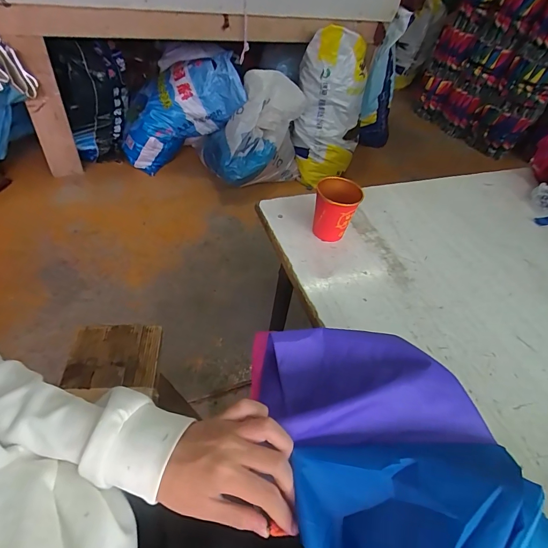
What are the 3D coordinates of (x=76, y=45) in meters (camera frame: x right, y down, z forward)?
(-0.850, -0.983, 1.551)

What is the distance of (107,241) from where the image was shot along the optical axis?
1.513m

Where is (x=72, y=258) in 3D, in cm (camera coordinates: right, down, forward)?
(-81.9, -6.4, 146.3)

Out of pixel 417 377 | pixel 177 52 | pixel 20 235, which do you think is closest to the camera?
pixel 417 377

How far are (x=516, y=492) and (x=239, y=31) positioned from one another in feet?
5.920

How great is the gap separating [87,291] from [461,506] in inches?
54.83

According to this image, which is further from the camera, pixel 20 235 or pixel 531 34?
pixel 531 34

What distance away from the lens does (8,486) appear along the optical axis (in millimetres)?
278

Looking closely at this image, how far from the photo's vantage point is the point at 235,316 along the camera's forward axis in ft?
4.476

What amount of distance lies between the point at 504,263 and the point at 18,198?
1.915 meters

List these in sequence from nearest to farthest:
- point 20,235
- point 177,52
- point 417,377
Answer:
point 417,377
point 20,235
point 177,52

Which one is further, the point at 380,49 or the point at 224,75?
the point at 380,49

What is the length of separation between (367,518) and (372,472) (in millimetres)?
36

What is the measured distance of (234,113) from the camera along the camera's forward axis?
5.448 feet

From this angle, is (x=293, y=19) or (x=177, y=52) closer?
(x=293, y=19)

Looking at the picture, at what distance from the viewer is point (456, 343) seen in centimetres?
48.8

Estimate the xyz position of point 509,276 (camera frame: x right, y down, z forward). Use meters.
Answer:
(0.383, 0.005, 0.588)

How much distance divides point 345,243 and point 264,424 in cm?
36.6

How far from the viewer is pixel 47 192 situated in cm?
169.4

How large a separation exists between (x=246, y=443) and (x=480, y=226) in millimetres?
590

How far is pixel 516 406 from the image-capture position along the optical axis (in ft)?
1.428

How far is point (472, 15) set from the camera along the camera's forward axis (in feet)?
6.847

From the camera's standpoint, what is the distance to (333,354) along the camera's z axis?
0.389 metres
